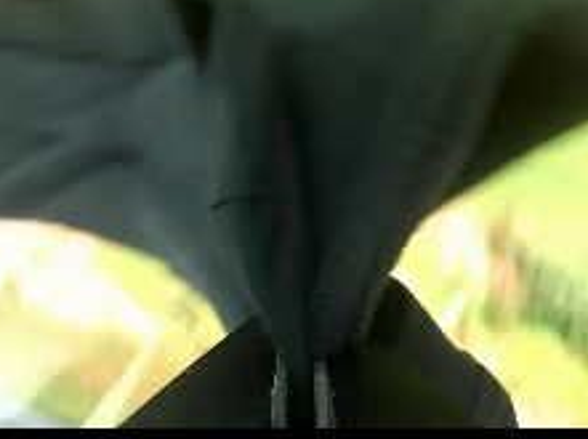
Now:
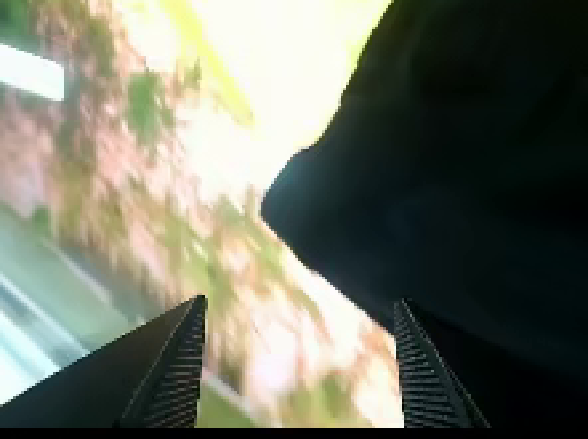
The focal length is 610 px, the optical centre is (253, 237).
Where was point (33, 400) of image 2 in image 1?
on the gripper
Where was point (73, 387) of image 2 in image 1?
on the gripper
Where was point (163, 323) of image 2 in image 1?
on the gripper
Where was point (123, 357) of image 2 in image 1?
on the gripper
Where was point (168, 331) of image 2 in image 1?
on the gripper
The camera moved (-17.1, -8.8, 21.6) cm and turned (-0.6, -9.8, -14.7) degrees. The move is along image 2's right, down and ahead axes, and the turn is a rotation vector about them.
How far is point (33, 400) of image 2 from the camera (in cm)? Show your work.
Match in image 1: it moves with the camera, so can't triangulate
Estimated depth ~ 11.1 cm
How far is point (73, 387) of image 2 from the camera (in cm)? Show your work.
Match in image 1: it moves with the camera, so can't triangulate
Estimated depth ~ 11.6 cm
